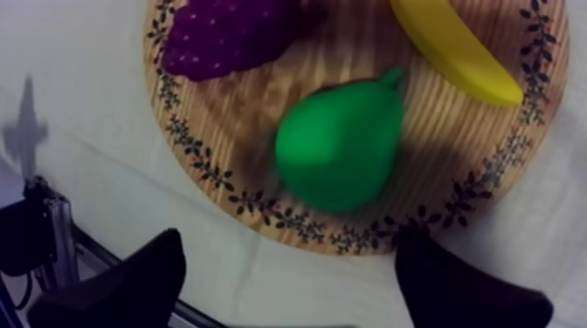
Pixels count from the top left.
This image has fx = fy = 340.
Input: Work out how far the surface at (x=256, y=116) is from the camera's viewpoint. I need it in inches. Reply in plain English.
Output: Roughly 9.3 inches from the viewpoint.
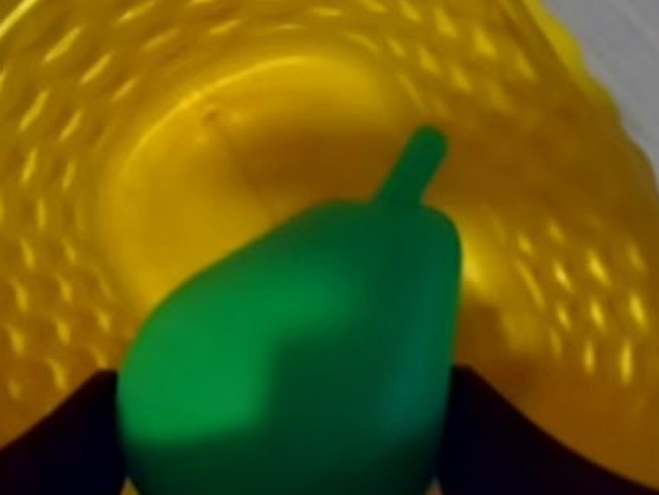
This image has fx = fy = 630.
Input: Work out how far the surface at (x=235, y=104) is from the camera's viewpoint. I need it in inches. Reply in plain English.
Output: Roughly 9.8 inches from the viewpoint.
